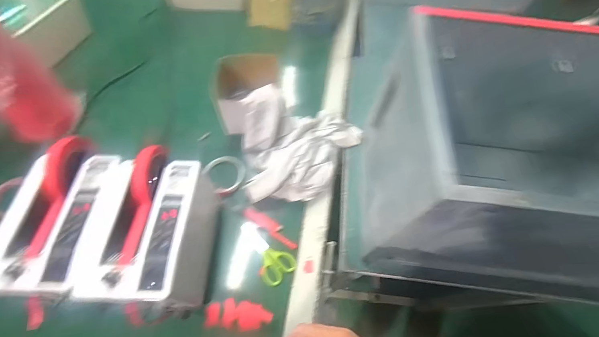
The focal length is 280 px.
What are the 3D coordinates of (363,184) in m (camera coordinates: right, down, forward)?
(0.134, 0.034, 0.582)

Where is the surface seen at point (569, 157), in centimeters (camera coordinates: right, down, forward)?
(62.7, -2.6, 64.3)

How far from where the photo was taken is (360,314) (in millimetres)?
1105

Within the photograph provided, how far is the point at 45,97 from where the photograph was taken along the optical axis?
0.617 metres

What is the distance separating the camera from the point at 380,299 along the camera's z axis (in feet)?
3.524

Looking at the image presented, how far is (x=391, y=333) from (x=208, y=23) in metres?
1.301

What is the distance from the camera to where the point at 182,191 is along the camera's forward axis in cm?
43.7

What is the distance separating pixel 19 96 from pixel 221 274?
52.5 centimetres

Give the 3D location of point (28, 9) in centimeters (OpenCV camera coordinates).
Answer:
(-74.0, -43.6, 75.5)

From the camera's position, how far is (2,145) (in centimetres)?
67.8

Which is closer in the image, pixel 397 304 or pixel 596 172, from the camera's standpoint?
pixel 596 172

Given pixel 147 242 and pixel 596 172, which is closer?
pixel 147 242

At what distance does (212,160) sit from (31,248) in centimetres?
31.3

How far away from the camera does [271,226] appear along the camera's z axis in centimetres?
54.8

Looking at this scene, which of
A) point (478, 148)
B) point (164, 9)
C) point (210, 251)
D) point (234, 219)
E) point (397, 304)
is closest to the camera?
point (210, 251)

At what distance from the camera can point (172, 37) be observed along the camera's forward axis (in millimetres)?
830

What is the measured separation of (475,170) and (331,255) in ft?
1.400

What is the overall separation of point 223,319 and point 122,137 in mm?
508

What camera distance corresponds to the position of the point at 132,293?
0.367 meters

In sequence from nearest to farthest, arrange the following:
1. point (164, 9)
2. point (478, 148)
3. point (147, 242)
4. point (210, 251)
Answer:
1. point (147, 242)
2. point (210, 251)
3. point (478, 148)
4. point (164, 9)

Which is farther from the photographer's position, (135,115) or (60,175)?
(135,115)

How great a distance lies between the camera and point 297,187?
0.542 metres

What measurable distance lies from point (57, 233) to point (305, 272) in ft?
1.273
